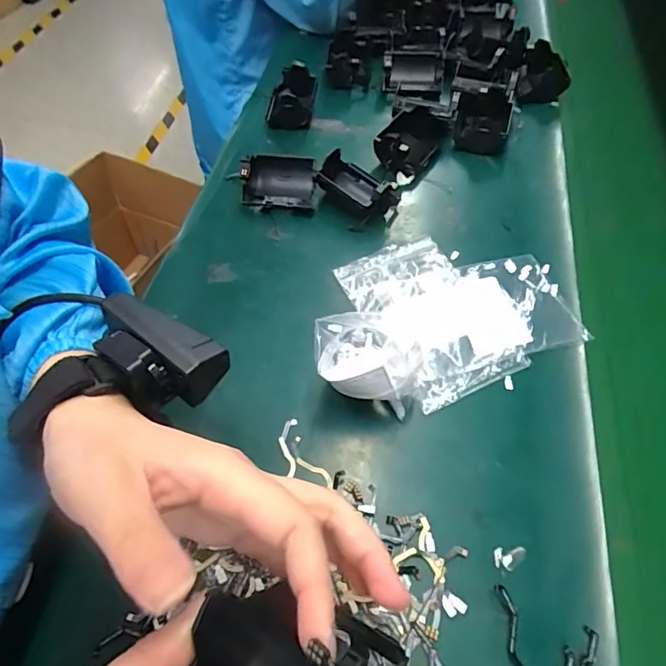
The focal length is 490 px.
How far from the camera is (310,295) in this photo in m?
0.413

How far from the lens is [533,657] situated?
0.271 meters

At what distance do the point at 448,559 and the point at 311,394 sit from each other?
14.6cm

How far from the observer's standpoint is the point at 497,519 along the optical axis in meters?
0.315

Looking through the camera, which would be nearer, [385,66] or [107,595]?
[107,595]

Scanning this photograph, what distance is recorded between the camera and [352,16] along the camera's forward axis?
24.55 inches

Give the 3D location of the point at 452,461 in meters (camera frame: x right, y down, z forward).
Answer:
(0.083, 0.088, 0.338)

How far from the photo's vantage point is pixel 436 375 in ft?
1.214

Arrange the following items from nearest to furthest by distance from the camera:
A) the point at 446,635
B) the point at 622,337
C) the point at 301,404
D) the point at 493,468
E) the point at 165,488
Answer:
the point at 165,488
the point at 446,635
the point at 493,468
the point at 301,404
the point at 622,337

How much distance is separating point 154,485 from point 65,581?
0.502 ft

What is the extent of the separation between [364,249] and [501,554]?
0.266 metres

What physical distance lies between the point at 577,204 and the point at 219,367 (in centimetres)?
49.8

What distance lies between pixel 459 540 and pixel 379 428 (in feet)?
0.298

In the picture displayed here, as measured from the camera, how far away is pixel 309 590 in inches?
6.66

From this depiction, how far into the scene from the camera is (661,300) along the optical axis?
46.6cm

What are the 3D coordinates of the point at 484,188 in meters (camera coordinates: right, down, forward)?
(0.154, -0.147, 0.497)

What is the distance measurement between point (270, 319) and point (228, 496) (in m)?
0.228

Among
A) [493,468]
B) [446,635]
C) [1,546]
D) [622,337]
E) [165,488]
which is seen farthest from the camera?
[622,337]

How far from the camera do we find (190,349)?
0.248 metres

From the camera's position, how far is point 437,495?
324 mm

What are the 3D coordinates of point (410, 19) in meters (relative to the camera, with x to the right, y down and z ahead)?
(0.107, -0.435, 0.678)

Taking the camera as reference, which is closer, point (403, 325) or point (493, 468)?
point (493, 468)

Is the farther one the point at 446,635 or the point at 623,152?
the point at 623,152
